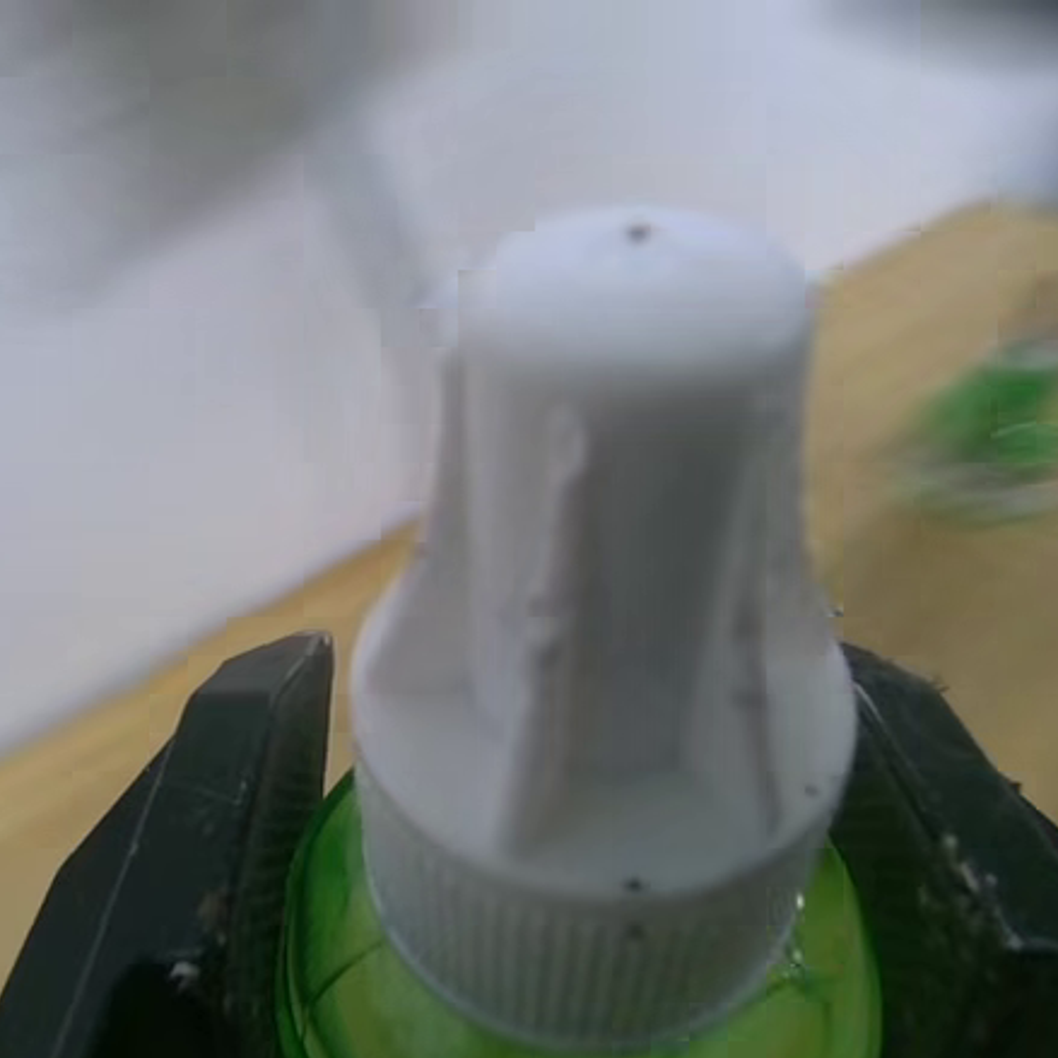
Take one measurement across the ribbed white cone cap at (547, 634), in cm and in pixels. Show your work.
Actual size: about 3.2 cm
Edge pixels: (358, 650), (824, 613)
Size in the image = sqrt((824 - 358)^2 + (650 - 613)^2) = 467 px
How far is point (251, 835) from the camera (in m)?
0.064
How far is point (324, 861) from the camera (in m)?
0.070
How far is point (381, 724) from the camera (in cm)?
6.2
